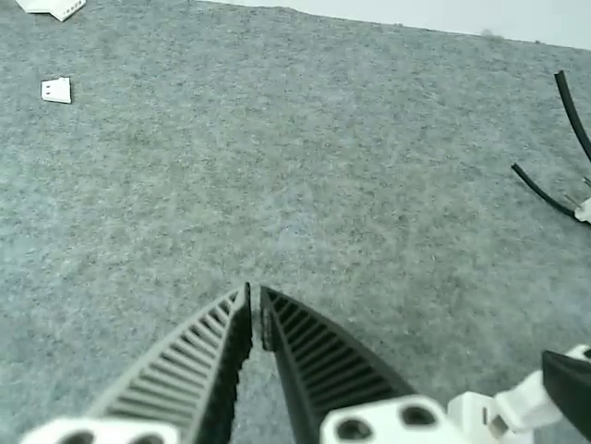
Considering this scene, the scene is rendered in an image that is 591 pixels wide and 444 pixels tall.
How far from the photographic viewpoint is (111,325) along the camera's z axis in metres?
0.205

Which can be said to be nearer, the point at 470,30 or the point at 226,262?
the point at 226,262

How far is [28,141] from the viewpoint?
0.272 meters

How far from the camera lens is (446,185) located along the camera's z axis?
271 mm

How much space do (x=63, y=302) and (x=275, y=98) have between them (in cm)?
19.5

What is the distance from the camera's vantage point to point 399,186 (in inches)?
10.58

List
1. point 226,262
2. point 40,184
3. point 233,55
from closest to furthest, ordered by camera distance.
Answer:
point 226,262
point 40,184
point 233,55

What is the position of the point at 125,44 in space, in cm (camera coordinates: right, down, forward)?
(-13.6, -14.2, 33.7)

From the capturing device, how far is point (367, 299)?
22.1 cm

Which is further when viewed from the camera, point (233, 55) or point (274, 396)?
point (233, 55)

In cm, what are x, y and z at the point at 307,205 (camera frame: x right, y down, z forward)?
(0.8, -1.0, 25.6)

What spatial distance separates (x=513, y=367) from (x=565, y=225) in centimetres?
10.6

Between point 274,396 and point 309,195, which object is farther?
point 309,195

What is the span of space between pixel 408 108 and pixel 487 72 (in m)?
0.088

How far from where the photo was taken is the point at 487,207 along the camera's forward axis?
10.31 inches

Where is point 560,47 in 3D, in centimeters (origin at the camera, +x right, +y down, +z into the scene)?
(23.7, -15.6, 37.2)

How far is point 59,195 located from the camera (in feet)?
0.815

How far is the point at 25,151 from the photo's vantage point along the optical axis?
26.7 cm

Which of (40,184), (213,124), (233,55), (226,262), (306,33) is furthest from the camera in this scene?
(306,33)

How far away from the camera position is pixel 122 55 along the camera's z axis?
12.93 inches

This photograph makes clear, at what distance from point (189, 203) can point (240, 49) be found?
0.159 meters

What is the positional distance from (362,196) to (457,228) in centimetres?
6.0
